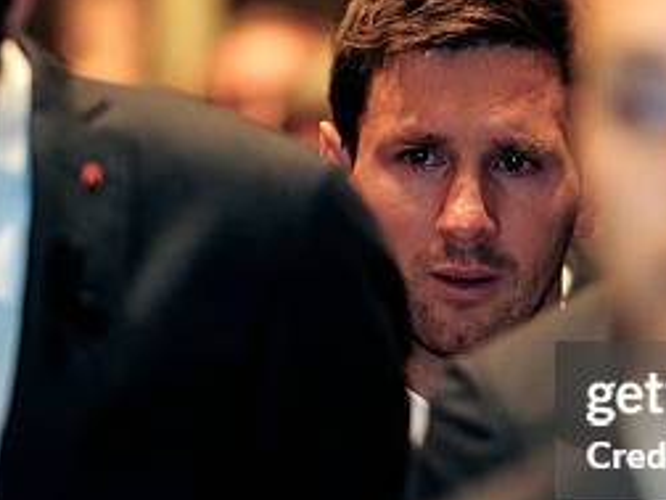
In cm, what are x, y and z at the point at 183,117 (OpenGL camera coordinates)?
(-16, 14, -581)

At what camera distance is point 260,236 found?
563 cm

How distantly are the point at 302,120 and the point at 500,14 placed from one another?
443 centimetres

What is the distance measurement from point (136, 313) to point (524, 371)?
44.3 inches

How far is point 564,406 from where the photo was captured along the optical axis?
4295 mm

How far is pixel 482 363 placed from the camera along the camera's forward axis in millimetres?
4536

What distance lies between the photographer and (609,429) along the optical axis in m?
3.94

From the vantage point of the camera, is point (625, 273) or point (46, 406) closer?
point (625, 273)

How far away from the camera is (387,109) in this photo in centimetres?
623

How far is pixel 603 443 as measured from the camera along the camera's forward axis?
154 inches

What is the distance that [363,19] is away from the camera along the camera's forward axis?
6411 mm

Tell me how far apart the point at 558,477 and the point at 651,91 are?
1.18ft

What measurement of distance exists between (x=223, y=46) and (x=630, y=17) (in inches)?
364

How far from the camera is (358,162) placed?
20.5 ft

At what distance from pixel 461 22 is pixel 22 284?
882 millimetres

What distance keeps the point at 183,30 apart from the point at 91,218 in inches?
474

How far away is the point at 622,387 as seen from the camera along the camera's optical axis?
3900 millimetres

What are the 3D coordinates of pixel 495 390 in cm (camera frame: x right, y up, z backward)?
(13, -11, -446)

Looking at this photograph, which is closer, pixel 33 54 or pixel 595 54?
pixel 595 54

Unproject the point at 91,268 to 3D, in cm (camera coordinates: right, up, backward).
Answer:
(-24, -2, -555)
